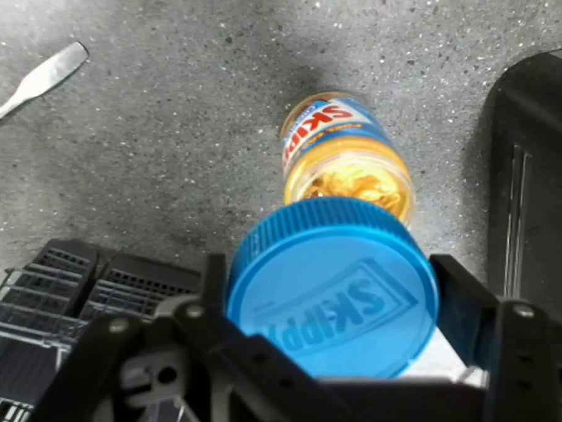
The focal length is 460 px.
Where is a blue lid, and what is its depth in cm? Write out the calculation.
Location: (335, 290)
Endpoints: (251, 230), (425, 342)
Apparent size = √((425 − 251)² + (342 − 230)²) = 207 px
Actual size ≈ 6.9 cm
Distance = focal length × actual size ÷ apparent size = 460 × 6.9 ÷ 207 = 15.3 cm
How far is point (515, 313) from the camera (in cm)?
11.8
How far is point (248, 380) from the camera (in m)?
0.087
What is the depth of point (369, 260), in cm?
14.2
